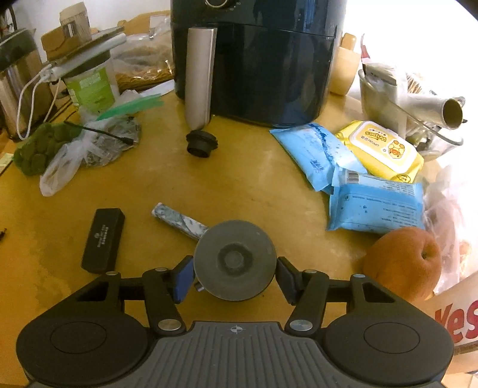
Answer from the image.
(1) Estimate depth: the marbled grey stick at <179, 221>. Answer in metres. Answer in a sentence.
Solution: The z-distance from the camera to the marbled grey stick at <179, 221> is 0.208 metres.
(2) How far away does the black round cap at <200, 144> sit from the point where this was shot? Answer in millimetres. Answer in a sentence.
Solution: Seen from the camera, the black round cap at <200, 144> lies at a depth of 248 millimetres.
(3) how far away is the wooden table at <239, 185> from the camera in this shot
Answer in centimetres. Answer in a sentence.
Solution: Seen from the camera, the wooden table at <239, 185> lies at a depth of 24.8 centimetres.
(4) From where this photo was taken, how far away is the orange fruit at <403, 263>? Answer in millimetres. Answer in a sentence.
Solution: From where the picture was taken, the orange fruit at <403, 263> is about 139 millimetres away.
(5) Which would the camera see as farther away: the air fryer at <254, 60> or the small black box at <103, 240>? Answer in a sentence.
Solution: Comparing the small black box at <103, 240> and the air fryer at <254, 60>, the more distant object is the air fryer.
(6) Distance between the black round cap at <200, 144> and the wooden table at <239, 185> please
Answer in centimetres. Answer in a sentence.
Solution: The Euclidean distance from the black round cap at <200, 144> to the wooden table at <239, 185> measures 6.5 centimetres.
